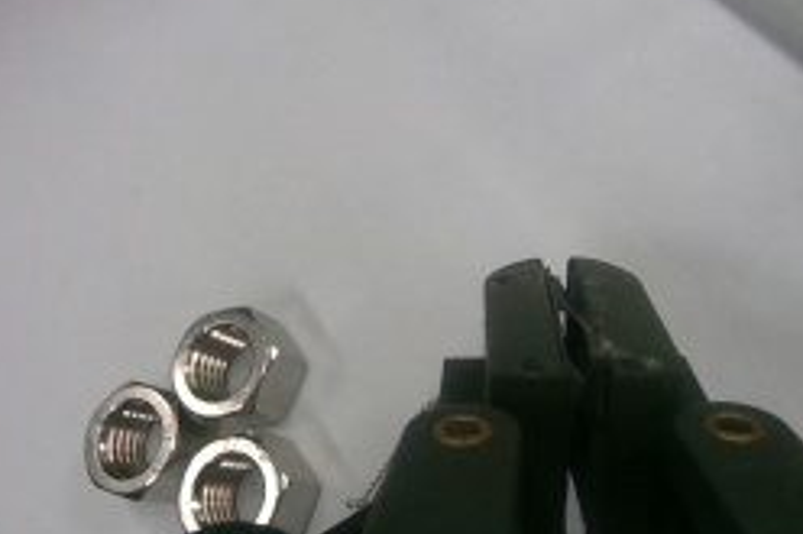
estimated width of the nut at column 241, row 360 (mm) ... 22
